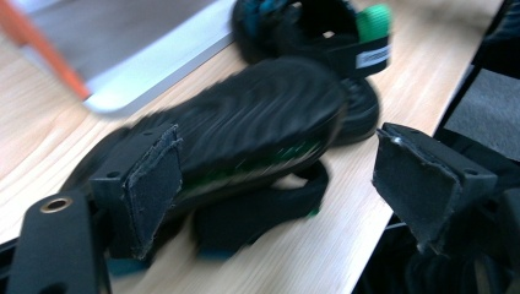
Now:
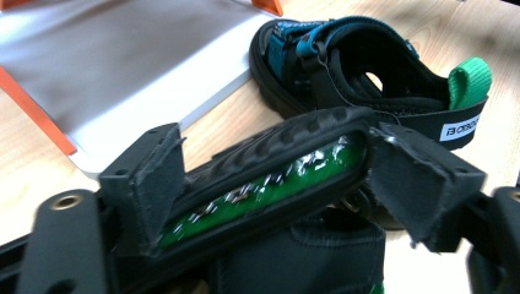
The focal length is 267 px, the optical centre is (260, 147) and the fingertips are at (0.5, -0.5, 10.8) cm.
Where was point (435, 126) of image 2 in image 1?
[351, 57]
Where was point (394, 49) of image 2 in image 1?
[333, 1]
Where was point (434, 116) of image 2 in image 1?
[350, 48]
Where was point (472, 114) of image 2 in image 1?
[380, 45]
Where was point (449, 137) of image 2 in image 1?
[363, 65]
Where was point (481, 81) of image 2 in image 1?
[381, 19]
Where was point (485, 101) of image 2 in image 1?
[388, 34]
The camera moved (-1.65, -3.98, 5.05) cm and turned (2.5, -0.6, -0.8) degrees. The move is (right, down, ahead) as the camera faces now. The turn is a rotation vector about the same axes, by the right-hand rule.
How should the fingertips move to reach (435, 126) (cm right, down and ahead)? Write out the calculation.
Same point in image 1: (351, 57)
Lens distortion: small
Without the rotation = (351, 57) rotated by (-2.5, 0.6, 0.8) degrees = (354, 71)
Disparity in x = 354 − 435 = -81 px
Pixels from centre = 354 − 260 = 94 px
Depth = (focal length × move right − pixels from centre × move ahead) / disparity = (267 × (-1.65) − 94 × 5.05) / (-81) = (-440.55 − 474.7) / (-81) = -915.25 / (-81) = 11.3 cm
Right of the camera = (x − centre x) × depth / focal length = (435 − 260) × 11.3 / 267 = 7.4 cm
Down from the camera = (y − centre y) × depth / focal length = (126 − 147) × 11.3 / 267 = -0.9 cm
From the fingertips = (right, down, depth) − fingertips = (7.4, -0.9, 11.3) − (0.5, -0.5, 10.8) = (6.9, -0.4, 0.5) cm
Would the fingertips close on that exact spot? no
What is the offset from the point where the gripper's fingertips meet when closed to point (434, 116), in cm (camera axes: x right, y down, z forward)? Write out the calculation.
Same point in image 1: (350, 48)
Lens distortion: small
Without the rotation = (350, 48) rotated by (-2.5, 0.6, 0.8) degrees = (353, 62)
Disparity in x = 353 − 434 = -81 px
Pixels from centre = 353 − 260 = 93 px
Depth = (focal length × move right − pixels from centre × move ahead) / disparity = (267 × (-1.65) − 93 × 5.05) / (-81) = (-440.55 − 469.65) / (-81) = -910.2 / (-81) = 11.2 cm
Right of the camera = (x − centre x) × depth / focal length = (434 − 260) × 11.2 / 267 = 7.3 cm
Down from the camera = (y − centre y) × depth / focal length = (116 − 147) × 11.2 / 267 = -1.3 cm
From the fingertips = (right, down, depth) − fingertips = (7.3, -1.3, 11.2) − (0.5, -0.5, 10.8) = (6.8, -0.8, 0.4) cm
Would the fingertips close on that exact spot? no
